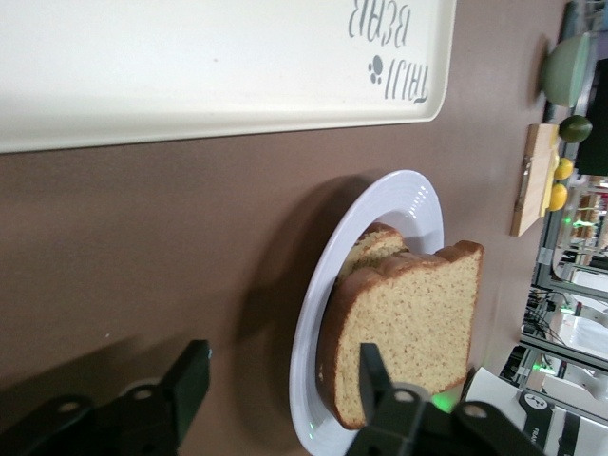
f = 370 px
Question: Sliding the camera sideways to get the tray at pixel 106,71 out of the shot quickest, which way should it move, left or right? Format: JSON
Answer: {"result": "right"}

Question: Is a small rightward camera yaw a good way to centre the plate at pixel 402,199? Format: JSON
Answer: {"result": "yes"}

